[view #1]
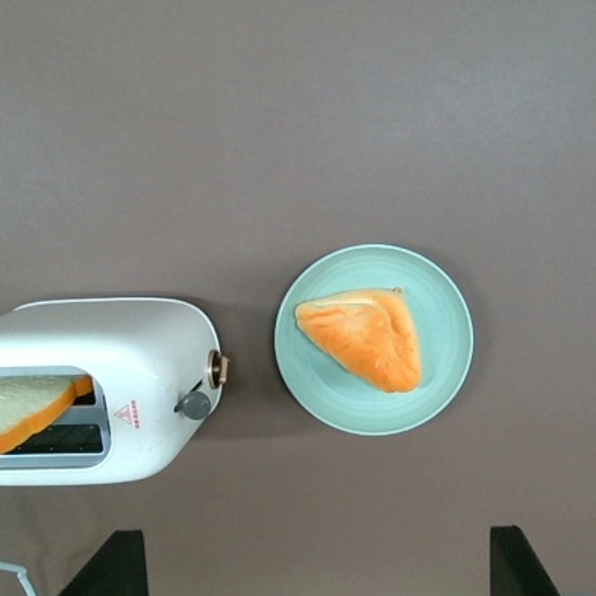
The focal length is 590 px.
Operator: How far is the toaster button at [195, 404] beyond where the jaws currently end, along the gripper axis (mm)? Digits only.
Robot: 322
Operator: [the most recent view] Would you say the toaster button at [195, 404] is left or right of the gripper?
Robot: left
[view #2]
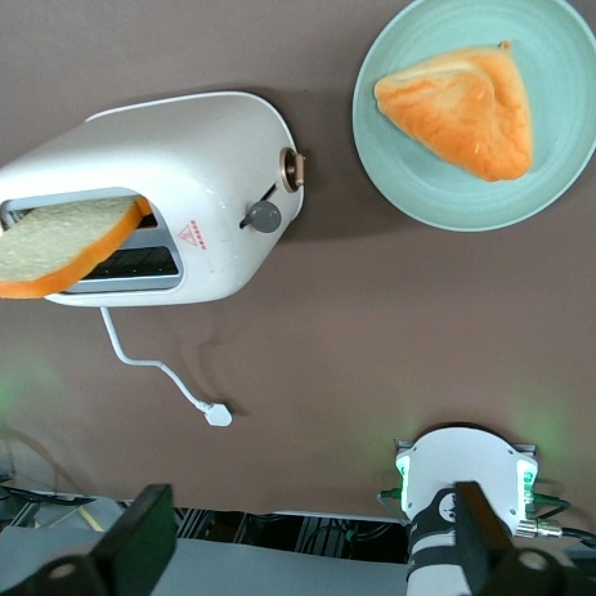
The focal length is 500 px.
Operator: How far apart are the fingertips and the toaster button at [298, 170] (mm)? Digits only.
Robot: 333
